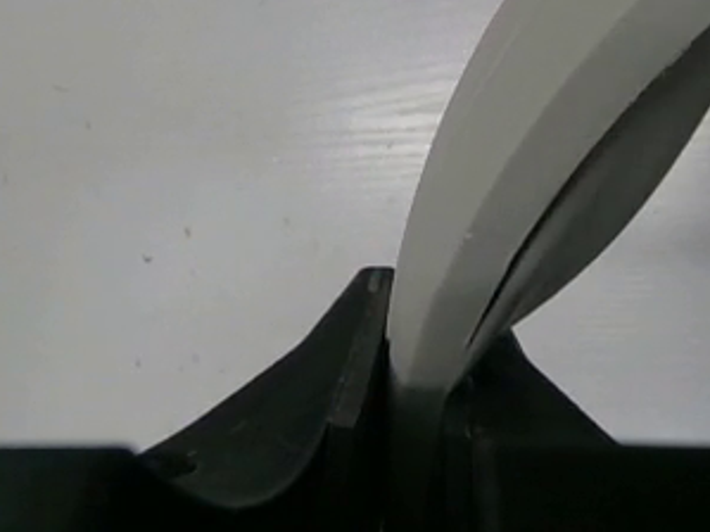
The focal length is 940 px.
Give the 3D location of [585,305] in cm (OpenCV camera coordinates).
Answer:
(9.0, 1.5, 35.9)

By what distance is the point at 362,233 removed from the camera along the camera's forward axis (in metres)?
0.396

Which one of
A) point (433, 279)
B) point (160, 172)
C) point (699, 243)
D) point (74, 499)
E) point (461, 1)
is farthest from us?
point (160, 172)

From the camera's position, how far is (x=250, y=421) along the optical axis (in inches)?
3.45

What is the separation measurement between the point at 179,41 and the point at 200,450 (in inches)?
14.48

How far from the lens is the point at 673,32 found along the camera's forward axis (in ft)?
0.248

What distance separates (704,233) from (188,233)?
0.742ft

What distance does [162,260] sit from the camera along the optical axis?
441 millimetres

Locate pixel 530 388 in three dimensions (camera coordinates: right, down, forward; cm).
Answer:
(1.8, 1.2, 9.3)

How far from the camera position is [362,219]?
1.297 ft

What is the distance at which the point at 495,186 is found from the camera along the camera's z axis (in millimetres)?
86

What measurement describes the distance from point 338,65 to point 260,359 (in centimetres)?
13.5

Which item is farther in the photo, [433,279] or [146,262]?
[146,262]

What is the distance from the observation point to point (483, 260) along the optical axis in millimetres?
90

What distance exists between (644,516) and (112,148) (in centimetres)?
43.5

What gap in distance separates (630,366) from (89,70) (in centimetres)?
27.9

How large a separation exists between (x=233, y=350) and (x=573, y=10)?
1.175 feet

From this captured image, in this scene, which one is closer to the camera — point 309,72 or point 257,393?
point 257,393

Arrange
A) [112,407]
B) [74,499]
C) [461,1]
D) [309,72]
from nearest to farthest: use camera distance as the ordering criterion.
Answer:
1. [74,499]
2. [461,1]
3. [309,72]
4. [112,407]

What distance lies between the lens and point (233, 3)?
0.408 m

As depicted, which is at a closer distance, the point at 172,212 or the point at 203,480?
the point at 203,480

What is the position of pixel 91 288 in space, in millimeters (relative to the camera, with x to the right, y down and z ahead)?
(-124, 10, 460)

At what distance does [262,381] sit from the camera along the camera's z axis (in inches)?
3.90
